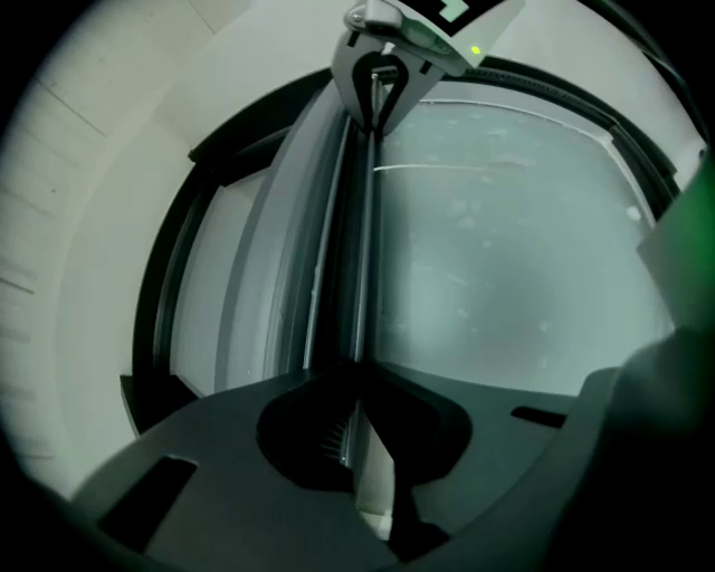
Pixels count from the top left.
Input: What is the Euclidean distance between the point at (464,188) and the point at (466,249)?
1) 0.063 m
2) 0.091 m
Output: 2)
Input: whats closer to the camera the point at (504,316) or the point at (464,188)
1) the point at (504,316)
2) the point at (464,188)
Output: 1)
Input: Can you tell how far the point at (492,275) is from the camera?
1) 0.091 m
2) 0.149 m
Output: 2)
